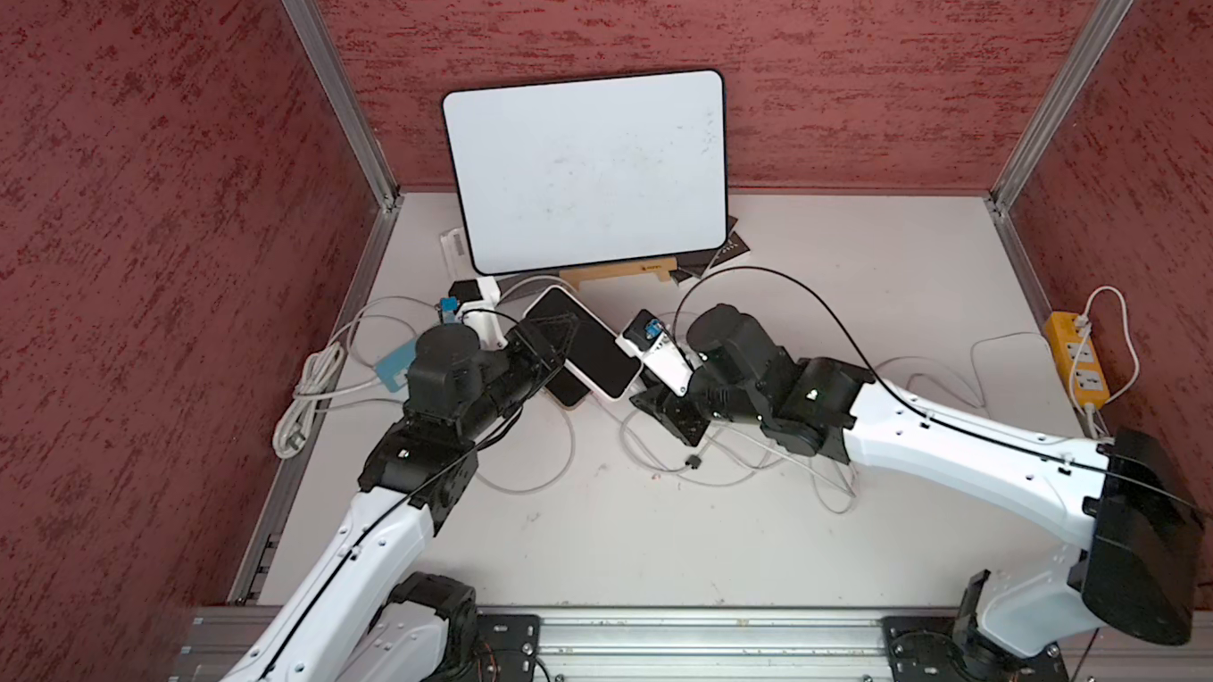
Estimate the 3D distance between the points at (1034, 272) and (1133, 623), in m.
0.841
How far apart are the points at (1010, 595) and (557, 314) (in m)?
0.534
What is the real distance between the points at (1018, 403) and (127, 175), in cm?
116.6
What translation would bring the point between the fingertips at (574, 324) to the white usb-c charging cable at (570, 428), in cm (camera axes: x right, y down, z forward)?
-2.8, 16.8, 15.8
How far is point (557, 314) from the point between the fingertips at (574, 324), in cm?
2.6
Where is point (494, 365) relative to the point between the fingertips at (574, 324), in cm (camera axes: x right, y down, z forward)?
-6.8, 3.1, -10.3
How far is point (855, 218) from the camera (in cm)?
122.3
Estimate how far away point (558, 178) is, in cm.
99.1
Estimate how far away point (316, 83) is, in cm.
104.2
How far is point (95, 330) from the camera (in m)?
0.632
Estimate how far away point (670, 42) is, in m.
1.020
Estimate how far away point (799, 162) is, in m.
1.220
